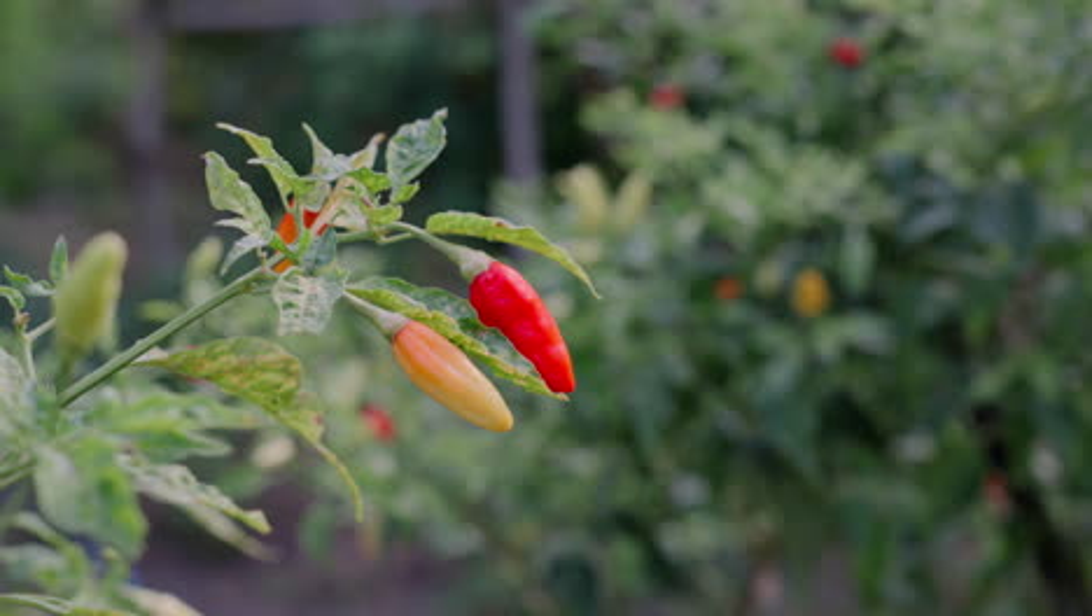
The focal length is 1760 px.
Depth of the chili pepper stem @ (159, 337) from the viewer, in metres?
0.431 metres
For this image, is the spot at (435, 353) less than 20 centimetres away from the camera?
No
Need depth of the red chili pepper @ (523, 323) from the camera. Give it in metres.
0.456 metres
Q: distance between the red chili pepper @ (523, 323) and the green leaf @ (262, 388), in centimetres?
6.9 centimetres
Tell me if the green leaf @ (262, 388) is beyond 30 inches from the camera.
No
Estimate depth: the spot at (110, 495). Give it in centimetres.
36.3 centimetres
